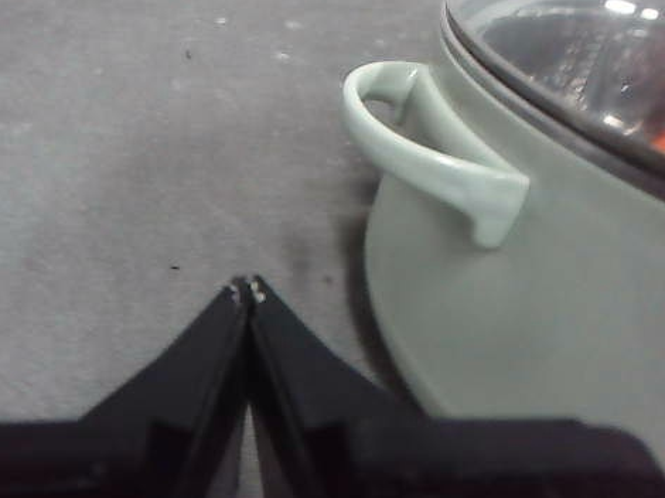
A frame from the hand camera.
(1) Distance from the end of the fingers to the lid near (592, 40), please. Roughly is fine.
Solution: Estimated at 25 cm.
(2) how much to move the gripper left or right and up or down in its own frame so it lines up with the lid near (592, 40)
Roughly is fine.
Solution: The gripper should go 16 cm right and 2 cm up.
